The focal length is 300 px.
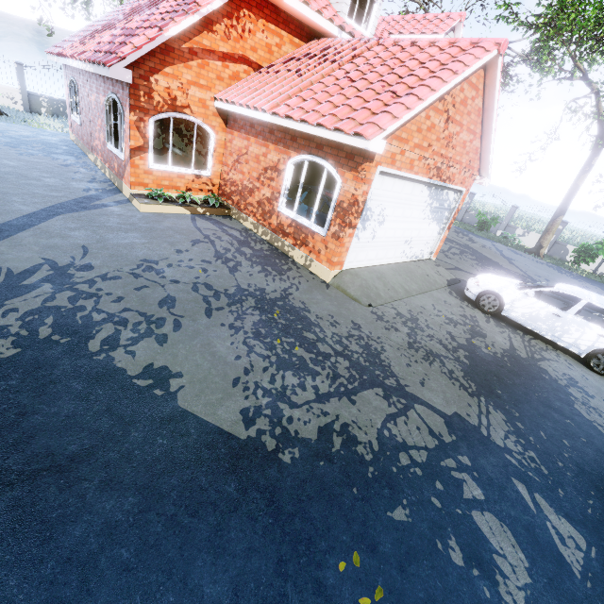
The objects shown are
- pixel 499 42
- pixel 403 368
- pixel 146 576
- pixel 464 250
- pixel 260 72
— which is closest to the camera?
pixel 146 576

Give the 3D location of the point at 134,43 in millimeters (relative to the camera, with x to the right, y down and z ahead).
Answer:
(-4121, -6350, 7430)

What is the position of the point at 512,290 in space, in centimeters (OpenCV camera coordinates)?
(573, -32, 820)

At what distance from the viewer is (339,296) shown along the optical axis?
721cm

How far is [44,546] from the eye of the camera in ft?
7.34

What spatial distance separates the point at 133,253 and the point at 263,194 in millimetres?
4212

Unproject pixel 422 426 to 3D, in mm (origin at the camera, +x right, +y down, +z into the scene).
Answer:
(1698, 1751, 4262)

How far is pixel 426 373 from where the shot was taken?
5398mm

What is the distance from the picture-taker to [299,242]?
8266 millimetres

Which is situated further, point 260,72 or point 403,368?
point 260,72

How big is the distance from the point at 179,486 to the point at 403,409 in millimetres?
3113

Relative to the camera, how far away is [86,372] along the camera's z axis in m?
3.62

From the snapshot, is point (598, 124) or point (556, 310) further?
point (598, 124)

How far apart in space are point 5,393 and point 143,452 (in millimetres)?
1633

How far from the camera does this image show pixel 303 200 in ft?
29.7

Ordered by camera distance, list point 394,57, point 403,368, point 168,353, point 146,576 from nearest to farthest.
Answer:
point 146,576
point 168,353
point 403,368
point 394,57

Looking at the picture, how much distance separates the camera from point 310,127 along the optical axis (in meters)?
6.73

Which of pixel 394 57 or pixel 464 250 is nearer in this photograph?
pixel 394 57

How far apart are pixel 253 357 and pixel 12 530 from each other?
2878 mm

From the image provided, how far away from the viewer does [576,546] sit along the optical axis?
3.29 m

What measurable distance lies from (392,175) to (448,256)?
8.06 meters

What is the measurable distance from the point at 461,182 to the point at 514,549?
9.58 meters

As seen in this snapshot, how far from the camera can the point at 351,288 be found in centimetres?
748
